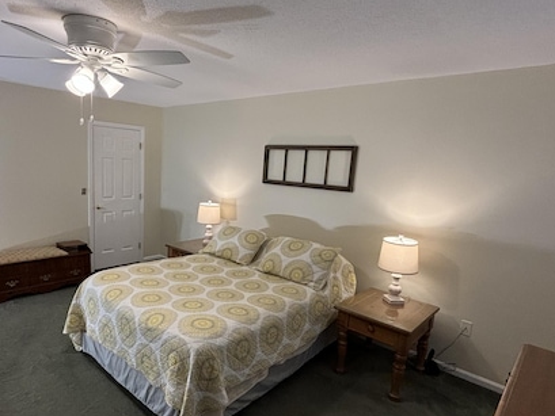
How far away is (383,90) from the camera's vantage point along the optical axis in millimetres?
3172

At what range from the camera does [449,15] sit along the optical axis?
185 centimetres

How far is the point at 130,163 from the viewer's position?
4.74 m

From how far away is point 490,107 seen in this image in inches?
107

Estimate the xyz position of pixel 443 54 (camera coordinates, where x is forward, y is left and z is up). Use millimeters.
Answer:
(2438, -1042, 982)

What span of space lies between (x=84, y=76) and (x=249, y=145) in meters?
2.17

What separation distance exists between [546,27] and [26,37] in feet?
9.81

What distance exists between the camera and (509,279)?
270cm

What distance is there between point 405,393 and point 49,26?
3369mm

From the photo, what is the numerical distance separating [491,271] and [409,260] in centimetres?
61

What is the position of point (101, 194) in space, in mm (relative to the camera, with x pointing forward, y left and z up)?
(4454, 2364, 176)

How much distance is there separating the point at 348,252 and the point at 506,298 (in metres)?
1.22

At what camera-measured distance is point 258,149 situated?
3.97m

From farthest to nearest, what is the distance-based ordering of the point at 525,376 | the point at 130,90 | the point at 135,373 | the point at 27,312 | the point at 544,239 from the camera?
the point at 130,90 > the point at 27,312 > the point at 544,239 > the point at 135,373 > the point at 525,376

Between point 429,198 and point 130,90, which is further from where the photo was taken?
point 130,90

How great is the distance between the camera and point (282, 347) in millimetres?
2387

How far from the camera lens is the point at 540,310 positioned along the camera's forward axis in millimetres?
2609

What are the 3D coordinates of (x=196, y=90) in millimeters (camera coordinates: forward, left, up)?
(3791, 908, 1278)

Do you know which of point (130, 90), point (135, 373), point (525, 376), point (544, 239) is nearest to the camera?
point (525, 376)

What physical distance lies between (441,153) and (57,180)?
4.06 m

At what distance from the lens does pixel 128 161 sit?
470 centimetres

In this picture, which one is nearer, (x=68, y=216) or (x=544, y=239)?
(x=544, y=239)
